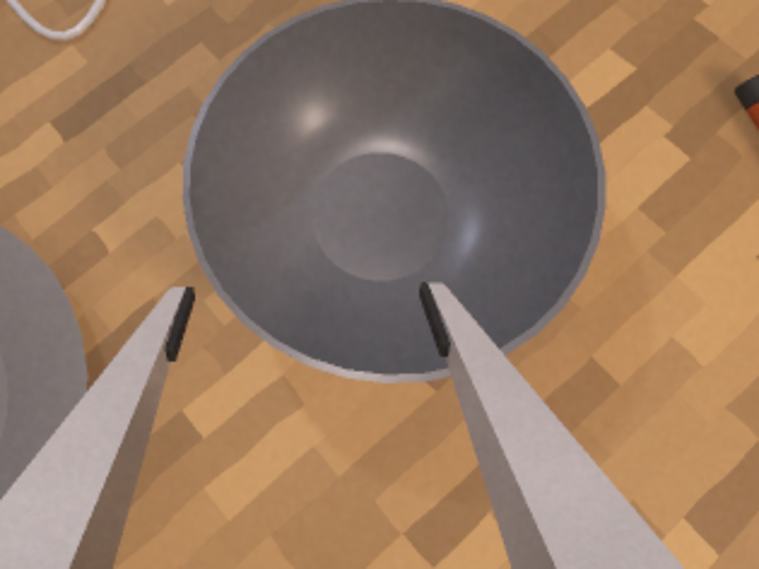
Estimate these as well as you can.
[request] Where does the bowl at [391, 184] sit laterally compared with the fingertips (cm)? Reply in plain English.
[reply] The horizontal offset in the image from the tool tip to the bowl at [391, 184] is 4.5 centimetres right.
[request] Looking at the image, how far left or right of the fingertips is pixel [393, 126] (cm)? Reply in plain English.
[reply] The sideways correction needed to align the end effector with pixel [393, 126] is 4.8 centimetres right.
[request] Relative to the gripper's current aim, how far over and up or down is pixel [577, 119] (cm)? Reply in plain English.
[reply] For the TCP to aim directly at pixel [577, 119], the required in-plane correction is 11.4 centimetres right and 1.9 centimetres up.
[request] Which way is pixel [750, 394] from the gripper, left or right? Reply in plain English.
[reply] To reach pixel [750, 394], the hand has to go right.
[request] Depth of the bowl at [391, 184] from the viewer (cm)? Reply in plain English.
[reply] The bowl at [391, 184] lies at roughly 26.5 centimetres from the camera.
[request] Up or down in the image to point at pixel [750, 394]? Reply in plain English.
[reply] Pointing the TCP at pixel [750, 394] means moving it in the image down.
